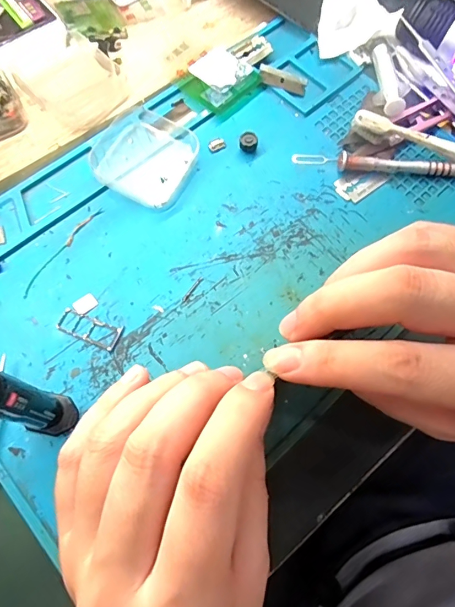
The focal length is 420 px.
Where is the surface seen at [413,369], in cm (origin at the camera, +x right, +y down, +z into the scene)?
(6.2, 2.2, 14.0)

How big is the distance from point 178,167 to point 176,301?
0.102 metres

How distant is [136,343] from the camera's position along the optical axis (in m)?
0.257

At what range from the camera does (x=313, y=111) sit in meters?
0.328

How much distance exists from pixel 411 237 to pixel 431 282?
22mm

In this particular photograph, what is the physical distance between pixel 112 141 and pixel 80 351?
0.155 meters

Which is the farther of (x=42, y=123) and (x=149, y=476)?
(x=42, y=123)

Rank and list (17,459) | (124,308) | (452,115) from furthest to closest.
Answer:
(452,115)
(124,308)
(17,459)

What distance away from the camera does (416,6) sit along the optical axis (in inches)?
12.94

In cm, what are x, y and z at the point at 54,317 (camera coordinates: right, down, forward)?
(-10.7, 0.9, 26.0)

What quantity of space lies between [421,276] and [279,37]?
0.299 m

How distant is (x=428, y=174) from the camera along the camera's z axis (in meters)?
0.303

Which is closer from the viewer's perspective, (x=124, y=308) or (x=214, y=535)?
(x=214, y=535)

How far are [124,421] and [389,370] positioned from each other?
3.72 inches

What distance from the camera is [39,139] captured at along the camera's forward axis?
0.318 metres

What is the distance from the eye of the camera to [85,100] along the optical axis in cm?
33.0

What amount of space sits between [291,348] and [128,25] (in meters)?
0.347

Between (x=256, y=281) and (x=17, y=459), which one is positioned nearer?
(x=17, y=459)

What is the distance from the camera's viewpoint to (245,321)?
0.867ft

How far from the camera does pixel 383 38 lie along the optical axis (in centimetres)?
34.2

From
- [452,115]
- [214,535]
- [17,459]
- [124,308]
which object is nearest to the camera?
[214,535]

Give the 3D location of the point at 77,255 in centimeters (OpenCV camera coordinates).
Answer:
(-9.9, -3.1, 27.8)

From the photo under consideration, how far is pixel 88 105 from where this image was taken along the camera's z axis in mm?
330
